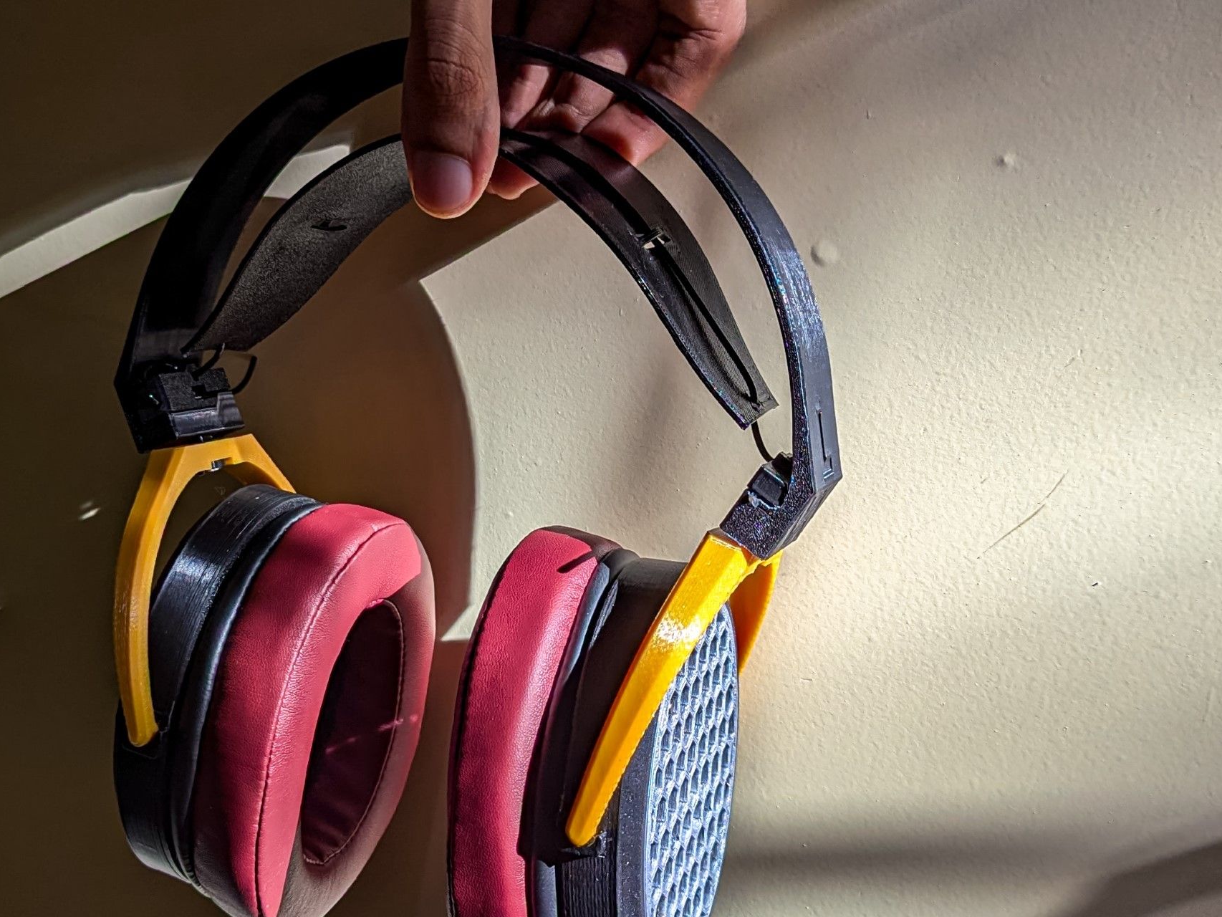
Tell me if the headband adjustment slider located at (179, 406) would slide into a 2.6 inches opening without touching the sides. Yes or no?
Yes.

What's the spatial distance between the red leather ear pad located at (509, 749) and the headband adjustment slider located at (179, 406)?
Roughly 4.7 inches.

